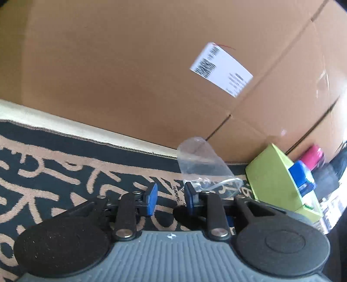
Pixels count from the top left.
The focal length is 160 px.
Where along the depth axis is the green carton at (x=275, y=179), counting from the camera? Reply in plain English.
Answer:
Maybe 0.273 metres.
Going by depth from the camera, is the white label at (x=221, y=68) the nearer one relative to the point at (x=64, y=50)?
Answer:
no
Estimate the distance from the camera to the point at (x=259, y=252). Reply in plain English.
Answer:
The depth is 0.043 metres.
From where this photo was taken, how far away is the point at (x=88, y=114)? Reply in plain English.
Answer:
Estimated at 0.188 metres.
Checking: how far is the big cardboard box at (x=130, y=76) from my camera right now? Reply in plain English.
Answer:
0.167 metres, roughly.
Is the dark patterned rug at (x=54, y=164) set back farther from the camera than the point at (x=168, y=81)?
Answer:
no
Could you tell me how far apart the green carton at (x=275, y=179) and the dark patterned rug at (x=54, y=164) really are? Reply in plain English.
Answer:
Around 0.360 metres, point to point.
